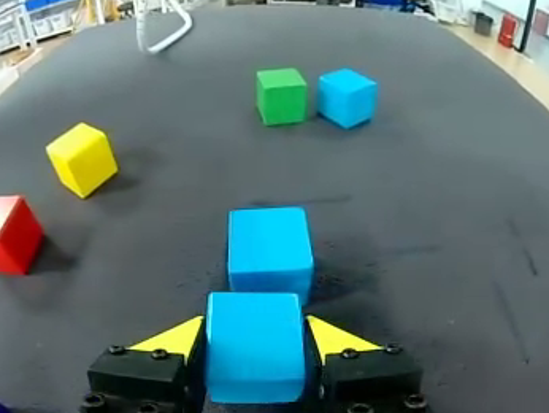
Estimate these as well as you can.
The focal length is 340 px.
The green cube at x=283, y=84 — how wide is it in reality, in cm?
approx. 3.3 cm
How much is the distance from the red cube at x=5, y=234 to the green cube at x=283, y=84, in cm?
approx. 19.0 cm
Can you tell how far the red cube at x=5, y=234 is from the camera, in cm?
approx. 12.7 cm
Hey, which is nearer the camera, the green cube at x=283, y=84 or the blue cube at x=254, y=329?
the blue cube
